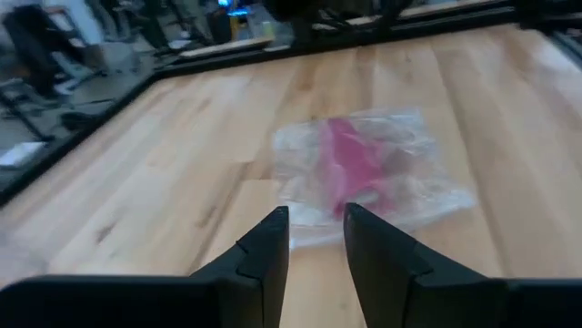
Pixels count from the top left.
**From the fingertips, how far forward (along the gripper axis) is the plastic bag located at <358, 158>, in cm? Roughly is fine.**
19 cm

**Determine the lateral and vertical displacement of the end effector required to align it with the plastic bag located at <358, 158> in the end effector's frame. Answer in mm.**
56 mm right, 40 mm down

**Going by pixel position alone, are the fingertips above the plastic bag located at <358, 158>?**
no

